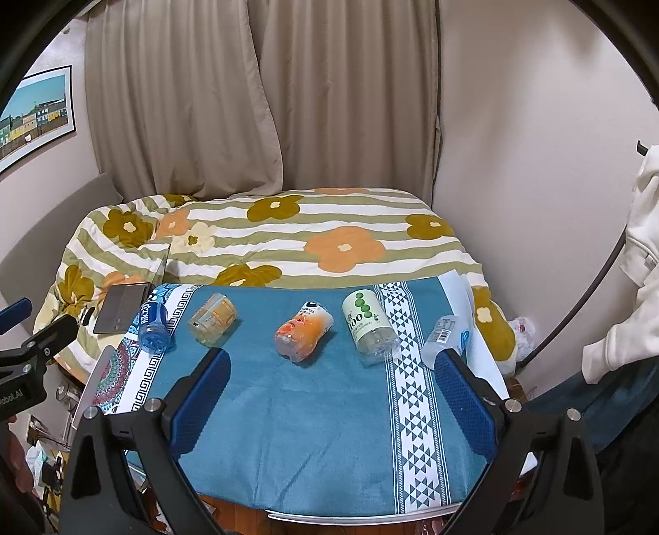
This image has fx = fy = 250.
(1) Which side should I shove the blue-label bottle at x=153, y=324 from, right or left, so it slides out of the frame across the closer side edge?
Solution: Right.
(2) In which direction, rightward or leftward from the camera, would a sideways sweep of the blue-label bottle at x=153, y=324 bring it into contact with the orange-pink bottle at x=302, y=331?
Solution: Rightward.
